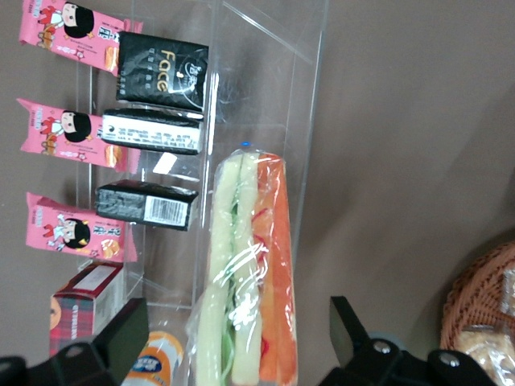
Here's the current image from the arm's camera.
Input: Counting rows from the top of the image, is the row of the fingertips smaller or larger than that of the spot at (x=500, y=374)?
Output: smaller
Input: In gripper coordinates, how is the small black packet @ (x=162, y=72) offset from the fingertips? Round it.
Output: left by 7cm; up by 14cm; forward by 10cm
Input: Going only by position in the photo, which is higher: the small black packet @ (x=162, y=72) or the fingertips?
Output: the small black packet @ (x=162, y=72)
